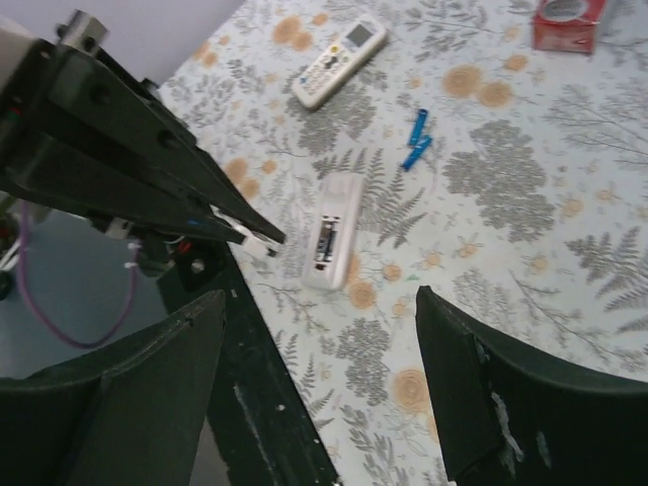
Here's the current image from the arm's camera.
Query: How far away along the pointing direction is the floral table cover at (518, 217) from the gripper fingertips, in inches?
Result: 7.0in
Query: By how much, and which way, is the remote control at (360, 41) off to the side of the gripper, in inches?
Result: right by 1.7in
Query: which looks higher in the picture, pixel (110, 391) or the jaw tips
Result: the jaw tips
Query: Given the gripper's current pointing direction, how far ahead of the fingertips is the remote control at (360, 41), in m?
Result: 0.413m
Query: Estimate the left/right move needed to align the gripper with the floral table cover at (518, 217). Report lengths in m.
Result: right by 0.182m
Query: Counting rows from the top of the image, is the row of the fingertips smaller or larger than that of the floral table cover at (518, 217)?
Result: larger
